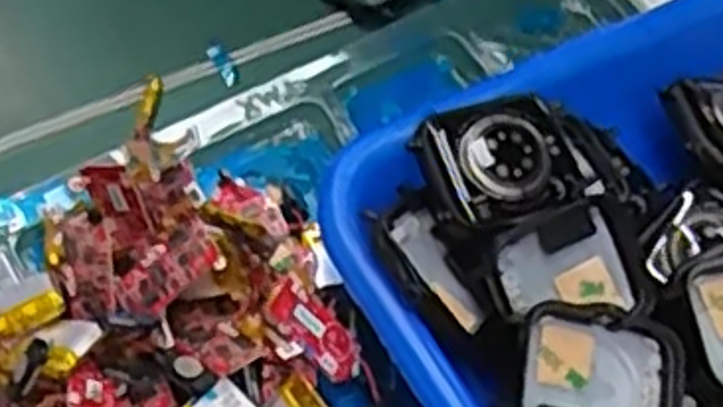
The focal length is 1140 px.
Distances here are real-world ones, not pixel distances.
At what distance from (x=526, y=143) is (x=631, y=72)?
0.180ft

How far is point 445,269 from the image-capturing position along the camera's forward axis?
313mm

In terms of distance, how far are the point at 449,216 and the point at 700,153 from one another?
76mm

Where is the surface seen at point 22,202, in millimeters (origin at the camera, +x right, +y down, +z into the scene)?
(-95, 0, 315)

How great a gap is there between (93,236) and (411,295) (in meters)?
0.08

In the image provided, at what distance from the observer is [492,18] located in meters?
0.38

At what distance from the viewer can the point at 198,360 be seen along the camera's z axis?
0.28 m

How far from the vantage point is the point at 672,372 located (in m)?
0.29

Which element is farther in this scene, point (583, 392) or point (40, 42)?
point (40, 42)

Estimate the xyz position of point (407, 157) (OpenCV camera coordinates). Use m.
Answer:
(0.012, -0.013, 0.310)

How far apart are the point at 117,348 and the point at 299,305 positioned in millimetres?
48

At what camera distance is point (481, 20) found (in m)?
0.38

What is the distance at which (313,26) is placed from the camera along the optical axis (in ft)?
1.22

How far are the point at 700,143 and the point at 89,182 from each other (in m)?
0.17

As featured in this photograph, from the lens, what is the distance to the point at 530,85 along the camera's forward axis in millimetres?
332

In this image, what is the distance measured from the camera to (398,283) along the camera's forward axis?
289mm

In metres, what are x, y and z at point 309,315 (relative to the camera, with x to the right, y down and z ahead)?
(-0.014, 0.029, 0.296)

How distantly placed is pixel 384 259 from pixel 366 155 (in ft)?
0.11

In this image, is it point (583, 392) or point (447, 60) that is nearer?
point (583, 392)

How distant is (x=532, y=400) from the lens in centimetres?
28.6
